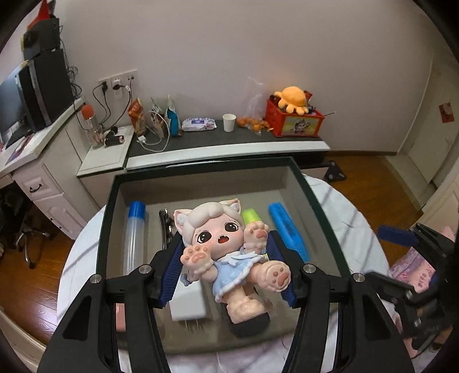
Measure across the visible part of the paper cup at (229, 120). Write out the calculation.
Physical span ≈ 10.7 cm
Opposite edges: (229, 113), (229, 132)
Apparent span = 132 - 113 = 19 px
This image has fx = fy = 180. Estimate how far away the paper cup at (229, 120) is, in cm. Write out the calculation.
Depth = focal length × physical span / apparent span = 180 × 10.7 / 19 = 101.4 cm
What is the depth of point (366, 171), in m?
1.467
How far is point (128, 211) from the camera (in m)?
0.243
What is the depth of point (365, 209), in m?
1.141
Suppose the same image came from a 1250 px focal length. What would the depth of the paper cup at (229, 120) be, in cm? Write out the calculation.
Depth = focal length × physical span / apparent span = 1250 × 10.7 / 19 = 703.9 cm
